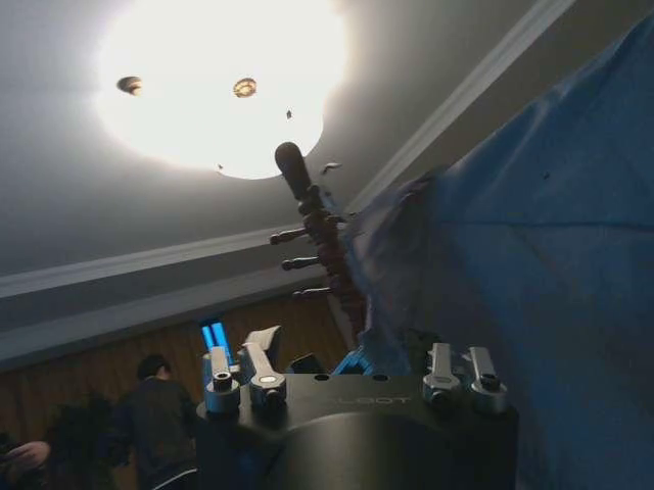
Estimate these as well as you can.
Prompt: Which is nearer to us in this shot, pixel <492, 65> or pixel <75, 441>?
Response: pixel <492, 65>

Prompt: Tell me how far into the scene pixel <39, 276> sits, measured from the camera. Report lengths in cm. Round it.
Response: 299 cm

Prompt: So how far away from us is pixel <213, 216> in this picture, in cm? Round it.
Response: 328 cm

Prompt: Camera-to-pixel <90, 319> range, in cm? Round it.
Response: 388 cm

Prompt: Depth to pixel <445, 26>, please. Report lengths in cm. Round it.
Response: 220 cm

